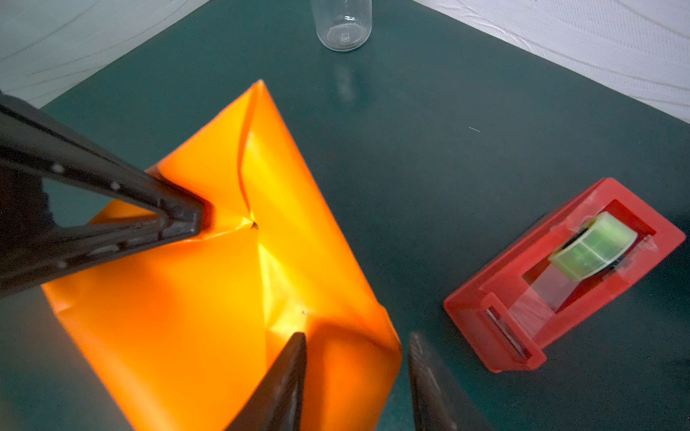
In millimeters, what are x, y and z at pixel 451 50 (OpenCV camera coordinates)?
(139, -209, 343)

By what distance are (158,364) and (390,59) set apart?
15.15 inches

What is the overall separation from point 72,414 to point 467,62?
547mm

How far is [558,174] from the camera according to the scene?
25.6cm

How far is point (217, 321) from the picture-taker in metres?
0.117

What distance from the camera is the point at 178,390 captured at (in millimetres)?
108

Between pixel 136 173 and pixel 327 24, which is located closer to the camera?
pixel 136 173

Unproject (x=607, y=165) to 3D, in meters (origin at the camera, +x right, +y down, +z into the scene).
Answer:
(0.268, -0.042, 0.255)

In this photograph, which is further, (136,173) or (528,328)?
(528,328)

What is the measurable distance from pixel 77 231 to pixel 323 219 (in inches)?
3.82

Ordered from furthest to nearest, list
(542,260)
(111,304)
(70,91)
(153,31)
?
(153,31), (70,91), (542,260), (111,304)

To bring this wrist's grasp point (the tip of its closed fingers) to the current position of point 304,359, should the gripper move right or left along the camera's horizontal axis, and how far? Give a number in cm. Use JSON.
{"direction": "left", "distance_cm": 1.8}

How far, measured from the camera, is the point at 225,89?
0.353 metres

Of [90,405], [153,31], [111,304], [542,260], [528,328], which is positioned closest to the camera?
[111,304]

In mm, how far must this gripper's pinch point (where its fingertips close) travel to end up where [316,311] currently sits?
20

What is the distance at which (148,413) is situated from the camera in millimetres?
106

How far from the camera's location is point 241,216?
4.95 inches

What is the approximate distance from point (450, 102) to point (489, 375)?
0.906 feet

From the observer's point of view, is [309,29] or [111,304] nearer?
[111,304]

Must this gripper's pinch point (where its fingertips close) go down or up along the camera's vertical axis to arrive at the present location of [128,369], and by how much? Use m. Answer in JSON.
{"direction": "down", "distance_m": 0.019}

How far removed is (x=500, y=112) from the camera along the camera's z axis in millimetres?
294

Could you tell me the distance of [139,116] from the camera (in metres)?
0.347

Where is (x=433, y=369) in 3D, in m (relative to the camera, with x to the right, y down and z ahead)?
(0.024, 0.046, 0.073)

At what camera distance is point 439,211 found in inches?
9.89

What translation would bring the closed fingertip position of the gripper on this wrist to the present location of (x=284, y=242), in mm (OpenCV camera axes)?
(-29, -36, 11)

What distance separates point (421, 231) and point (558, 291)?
4.42 inches

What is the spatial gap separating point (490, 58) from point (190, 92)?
43.3 cm
